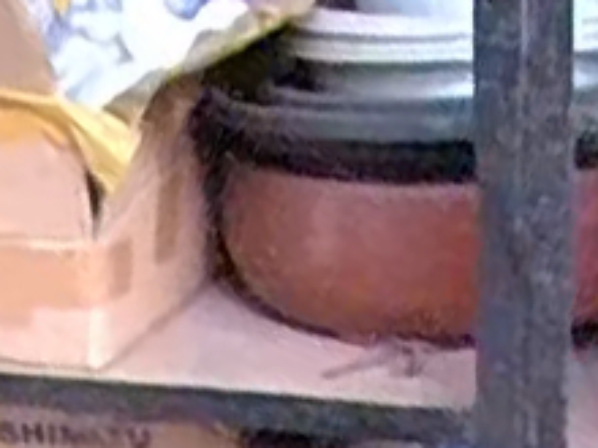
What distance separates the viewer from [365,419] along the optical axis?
3.251ft

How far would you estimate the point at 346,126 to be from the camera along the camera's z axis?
106.1 centimetres

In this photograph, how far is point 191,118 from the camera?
1136mm

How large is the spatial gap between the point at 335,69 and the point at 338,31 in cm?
2.7

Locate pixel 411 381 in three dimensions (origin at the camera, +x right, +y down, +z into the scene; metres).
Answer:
(0.078, 0.110, 1.076)

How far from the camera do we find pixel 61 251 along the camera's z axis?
3.455 ft

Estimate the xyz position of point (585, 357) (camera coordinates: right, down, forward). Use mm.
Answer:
(182, 85, 993)

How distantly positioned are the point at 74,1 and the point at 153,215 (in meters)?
0.16

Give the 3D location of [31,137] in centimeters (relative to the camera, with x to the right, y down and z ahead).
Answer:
(-17.7, -5.8, 101.7)

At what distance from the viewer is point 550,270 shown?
971 mm

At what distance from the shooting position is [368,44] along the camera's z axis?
1.07 m

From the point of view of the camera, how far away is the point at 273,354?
42.44 inches

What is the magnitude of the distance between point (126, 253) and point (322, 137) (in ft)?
0.53

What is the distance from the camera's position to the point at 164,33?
1.12 meters

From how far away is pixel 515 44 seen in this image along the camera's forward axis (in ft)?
3.05
